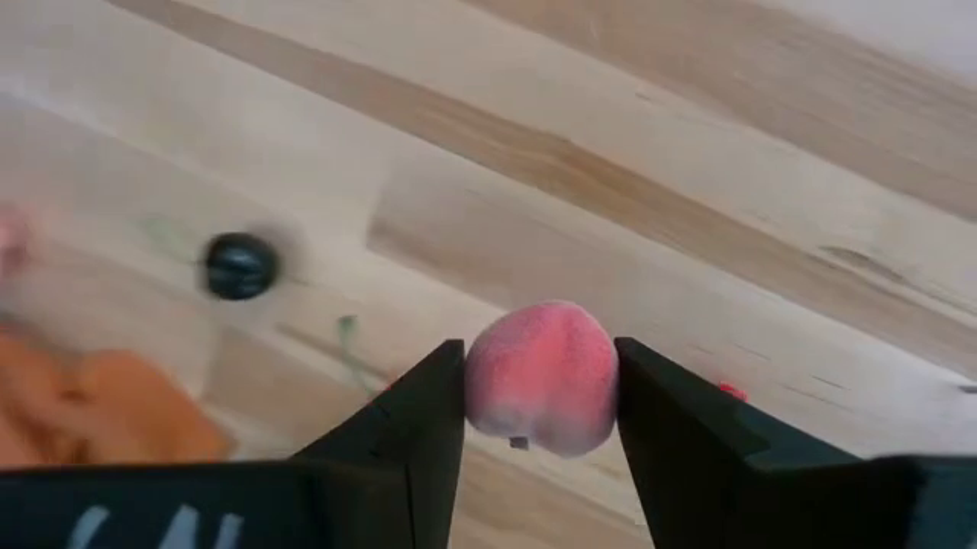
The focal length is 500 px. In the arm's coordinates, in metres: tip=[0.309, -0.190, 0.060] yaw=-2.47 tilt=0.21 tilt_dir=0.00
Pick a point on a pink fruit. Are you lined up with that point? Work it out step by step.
Pink fruit: pixel (541, 365)
Going straight down, the gripper lands at: (546, 359)
Gap right in the picture ≈ 0.000 m
Gap up in the picture ≈ 0.005 m
Picture right, in the arm's axes = (cos(yaw), sin(yaw)) = (cos(-2.47), sin(-2.47)) = (-0.783, -0.622)
Picture up, in the arm's axes = (-sin(yaw), cos(yaw)) = (0.622, -0.783)
Move = gap right × picture right + gap up × picture up = 0.000 × (-0.783, -0.622) + 0.005 × (0.622, -0.783) = (0.003, -0.004) m
Target = tip + move = (0.309, -0.190) + (0.003, -0.004) = (0.312, -0.194) m
Length of the move = √(0.003² + (-0.004)²) = 0.005 m
Lined up (within 0.02 m)? 0.005 < 0.02, so yes
